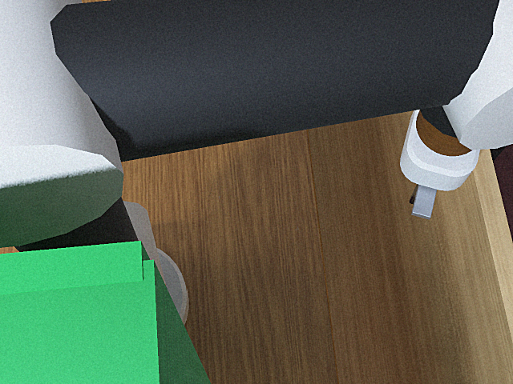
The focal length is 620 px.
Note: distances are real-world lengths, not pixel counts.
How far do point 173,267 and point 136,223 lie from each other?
0.377 ft

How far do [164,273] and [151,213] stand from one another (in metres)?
0.09

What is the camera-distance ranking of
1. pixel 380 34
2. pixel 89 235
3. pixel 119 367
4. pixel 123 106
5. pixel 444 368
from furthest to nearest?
pixel 444 368, pixel 89 235, pixel 380 34, pixel 123 106, pixel 119 367

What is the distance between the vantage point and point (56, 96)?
0.24 meters

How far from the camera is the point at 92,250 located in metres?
0.19

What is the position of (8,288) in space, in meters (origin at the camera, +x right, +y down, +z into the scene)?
(-0.073, 0.028, 0.183)

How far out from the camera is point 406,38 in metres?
0.29

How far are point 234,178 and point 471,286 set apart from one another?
28.5 cm

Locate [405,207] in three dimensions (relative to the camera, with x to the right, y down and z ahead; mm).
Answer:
(186, 19, 773)

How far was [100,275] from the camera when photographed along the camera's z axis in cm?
18.5

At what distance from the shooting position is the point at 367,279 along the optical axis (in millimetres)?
1016

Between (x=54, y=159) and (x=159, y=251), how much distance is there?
0.42 m

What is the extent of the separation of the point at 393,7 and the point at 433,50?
2.8cm

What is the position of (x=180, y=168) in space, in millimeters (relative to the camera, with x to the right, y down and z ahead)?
(-88, -27, 720)

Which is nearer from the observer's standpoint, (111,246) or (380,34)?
(111,246)

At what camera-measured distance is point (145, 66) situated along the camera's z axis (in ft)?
0.84

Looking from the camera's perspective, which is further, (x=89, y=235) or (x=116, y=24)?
(x=89, y=235)

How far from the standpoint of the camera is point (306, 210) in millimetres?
703

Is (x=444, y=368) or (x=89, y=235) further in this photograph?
(x=444, y=368)

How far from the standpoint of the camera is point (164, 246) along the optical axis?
68.3 cm

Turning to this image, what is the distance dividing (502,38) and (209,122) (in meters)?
0.15

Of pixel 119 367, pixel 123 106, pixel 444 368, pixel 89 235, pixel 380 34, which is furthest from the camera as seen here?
pixel 444 368

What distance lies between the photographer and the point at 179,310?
621mm
